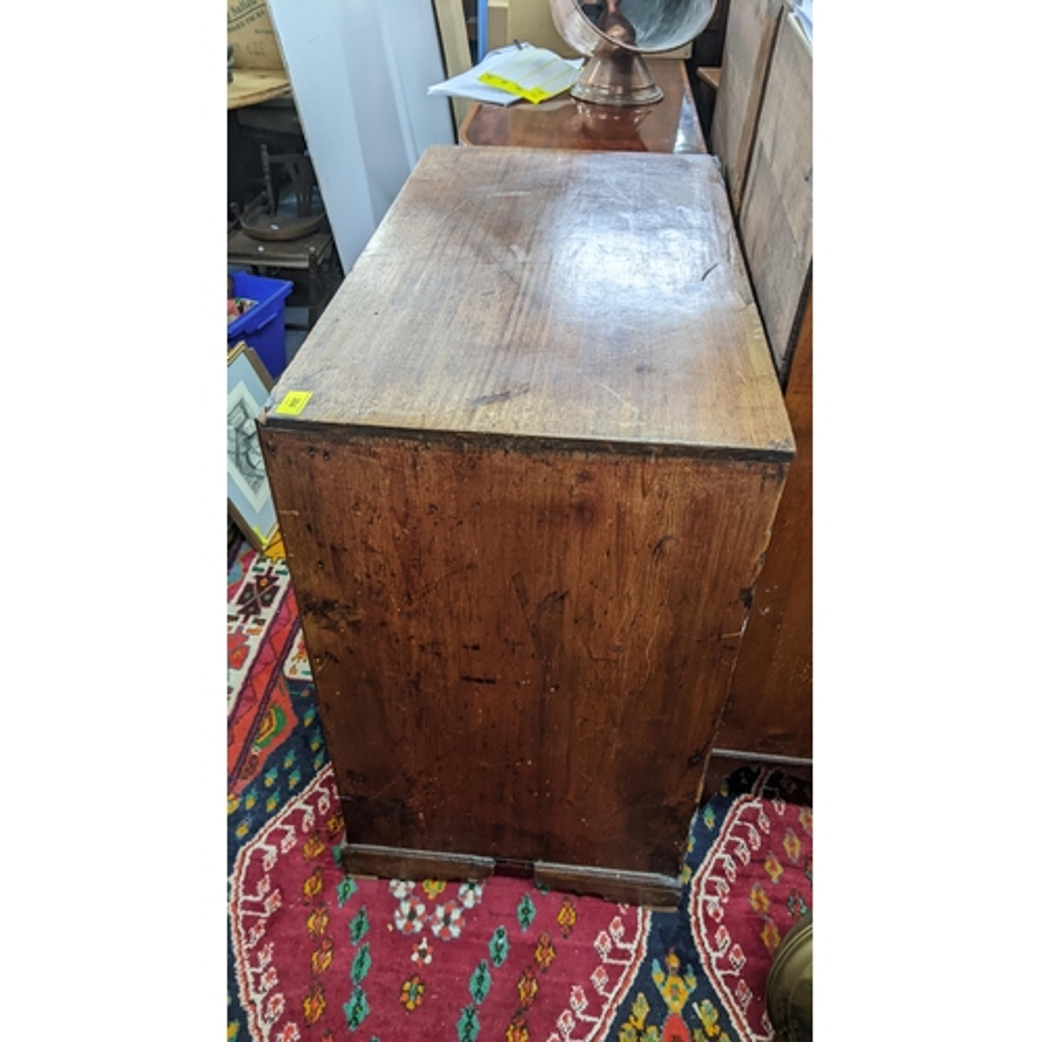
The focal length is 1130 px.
What's the camera depth reading for the blue plastic crate?
Answer: It's roughly 2.59 m from the lens.
Let me know the depth of the picture frame at (249, 449).
Answer: It's roughly 2.50 m from the lens.
Is the gap between the camera and the point at (378, 1) smaller than 4.2 m? Yes or no?
Answer: yes
At what distance from the camera does the point at (565, 853) appear?
Answer: Around 1.81 m.
